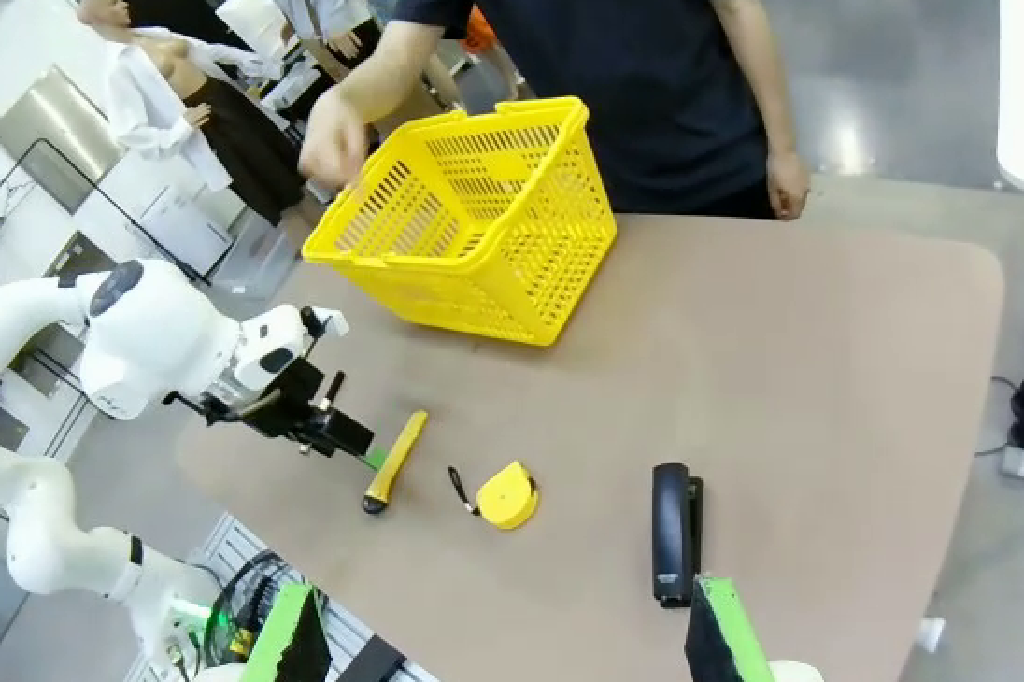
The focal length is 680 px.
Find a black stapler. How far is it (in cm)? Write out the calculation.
Location: (673, 529)
Edges: (677, 464), (677, 608)
Apparent size = 608 - 464 = 144 px
Physical size ≈ 11.9 cm
Depth = focal length · physical size / apparent size = 680 · 11.9 / 144 = 56.2 cm
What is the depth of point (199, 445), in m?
1.12
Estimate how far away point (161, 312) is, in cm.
54.7
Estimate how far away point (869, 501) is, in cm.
49.1
